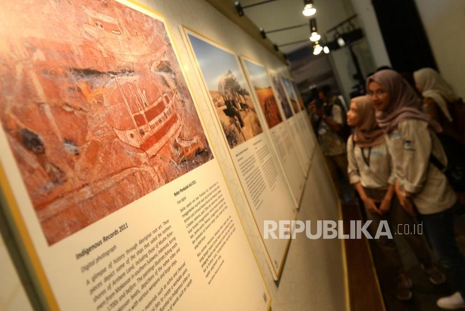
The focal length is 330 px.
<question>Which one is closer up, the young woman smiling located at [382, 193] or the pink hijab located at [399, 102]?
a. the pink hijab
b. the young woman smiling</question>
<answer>a.</answer>
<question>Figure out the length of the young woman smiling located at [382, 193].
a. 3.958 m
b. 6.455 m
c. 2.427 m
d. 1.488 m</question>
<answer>d.</answer>
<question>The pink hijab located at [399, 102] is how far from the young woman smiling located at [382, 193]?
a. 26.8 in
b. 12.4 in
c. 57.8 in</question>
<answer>a.</answer>
